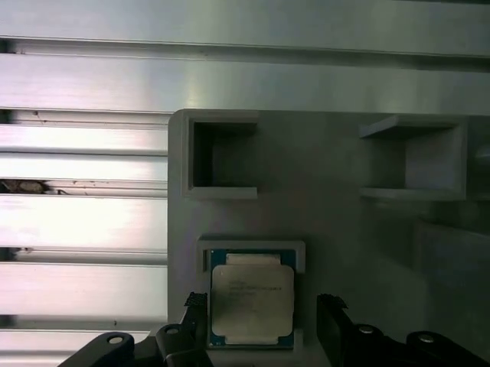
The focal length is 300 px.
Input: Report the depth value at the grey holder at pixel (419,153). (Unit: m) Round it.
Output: 0.16m
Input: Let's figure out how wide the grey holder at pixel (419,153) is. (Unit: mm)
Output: 46mm
